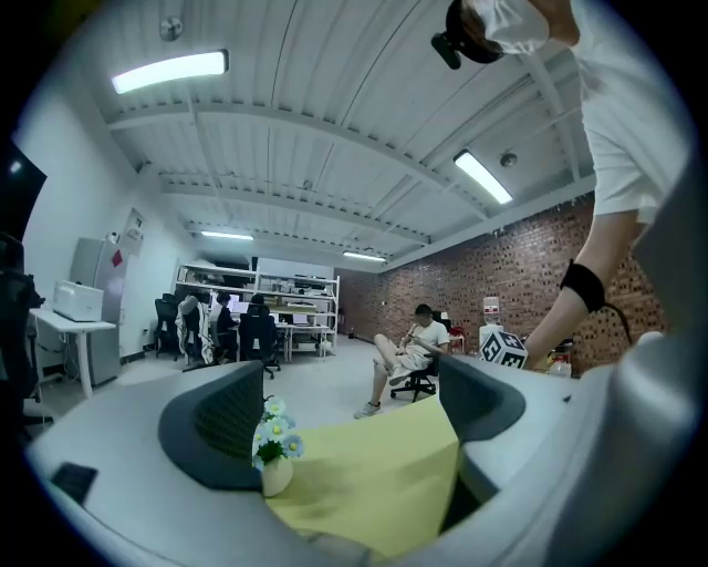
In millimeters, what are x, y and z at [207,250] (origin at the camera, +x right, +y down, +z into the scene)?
(-3631, -734, 3295)

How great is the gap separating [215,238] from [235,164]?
253.8 cm

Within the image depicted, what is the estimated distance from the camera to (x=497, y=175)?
164.8 centimetres

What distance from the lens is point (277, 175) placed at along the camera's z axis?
1.972 m

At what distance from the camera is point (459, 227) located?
293.7 cm

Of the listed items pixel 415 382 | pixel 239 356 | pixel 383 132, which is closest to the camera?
pixel 383 132

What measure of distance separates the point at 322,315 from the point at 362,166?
2.879 m

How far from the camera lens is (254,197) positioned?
2.236m

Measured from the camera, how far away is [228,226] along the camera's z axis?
10.188 feet

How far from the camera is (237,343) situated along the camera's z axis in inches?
85.19

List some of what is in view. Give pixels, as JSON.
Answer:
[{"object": "worktop", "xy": [376, 476]}]

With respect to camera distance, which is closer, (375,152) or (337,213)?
(375,152)

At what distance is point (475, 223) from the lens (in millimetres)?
2653

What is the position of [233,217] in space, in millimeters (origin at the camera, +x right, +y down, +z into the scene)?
(-2497, -1298, 2888)

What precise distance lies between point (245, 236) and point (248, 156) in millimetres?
1660

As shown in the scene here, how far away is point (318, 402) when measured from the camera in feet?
5.222

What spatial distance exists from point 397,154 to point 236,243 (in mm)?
3912

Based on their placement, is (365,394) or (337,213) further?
(337,213)
